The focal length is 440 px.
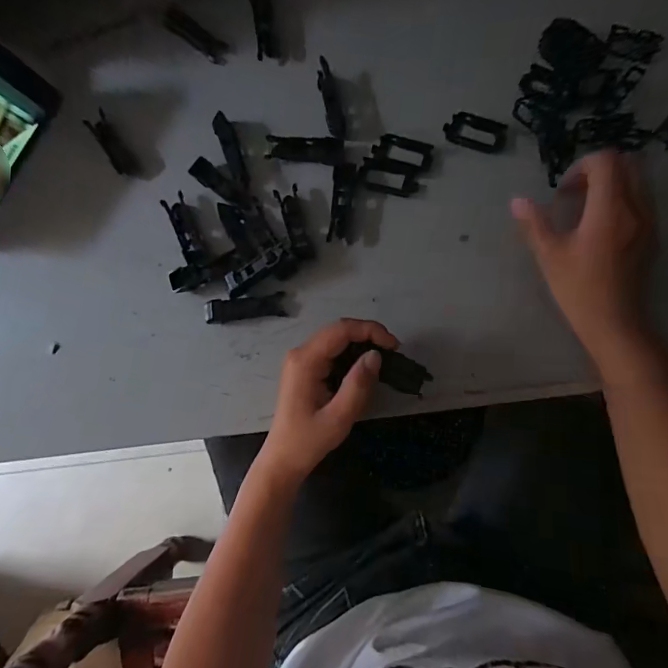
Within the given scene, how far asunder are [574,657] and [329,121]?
0.456 m

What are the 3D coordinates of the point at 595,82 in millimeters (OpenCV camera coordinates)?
(211, -203, 351)

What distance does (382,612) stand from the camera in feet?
1.119

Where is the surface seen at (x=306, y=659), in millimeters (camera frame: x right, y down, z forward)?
(-22, 257, 344)

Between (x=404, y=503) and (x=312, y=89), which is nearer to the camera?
(x=312, y=89)

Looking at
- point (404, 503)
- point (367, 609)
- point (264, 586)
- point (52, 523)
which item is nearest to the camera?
point (264, 586)

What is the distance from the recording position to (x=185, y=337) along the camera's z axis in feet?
1.209

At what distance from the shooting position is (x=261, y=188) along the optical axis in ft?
1.229

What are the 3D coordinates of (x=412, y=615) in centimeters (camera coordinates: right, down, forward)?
(6.0, 21.3, 33.1)

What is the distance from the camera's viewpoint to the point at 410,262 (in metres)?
0.360

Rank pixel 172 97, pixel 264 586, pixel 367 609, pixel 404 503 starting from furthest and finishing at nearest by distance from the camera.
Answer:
1. pixel 404 503
2. pixel 172 97
3. pixel 367 609
4. pixel 264 586

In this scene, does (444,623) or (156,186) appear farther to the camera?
(156,186)

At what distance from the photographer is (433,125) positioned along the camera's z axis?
1.201ft

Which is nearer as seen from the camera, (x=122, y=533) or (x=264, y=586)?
(x=264, y=586)

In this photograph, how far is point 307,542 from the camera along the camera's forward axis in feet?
1.490

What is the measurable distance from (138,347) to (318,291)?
0.164m

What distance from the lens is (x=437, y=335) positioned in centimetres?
35.0

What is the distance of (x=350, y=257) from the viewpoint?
36.5 centimetres

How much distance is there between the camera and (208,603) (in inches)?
11.48

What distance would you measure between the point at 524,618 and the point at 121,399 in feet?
1.209

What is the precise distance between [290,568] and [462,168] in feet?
1.363

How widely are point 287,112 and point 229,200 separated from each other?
0.092m

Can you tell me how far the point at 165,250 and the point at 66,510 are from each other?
98.5 centimetres
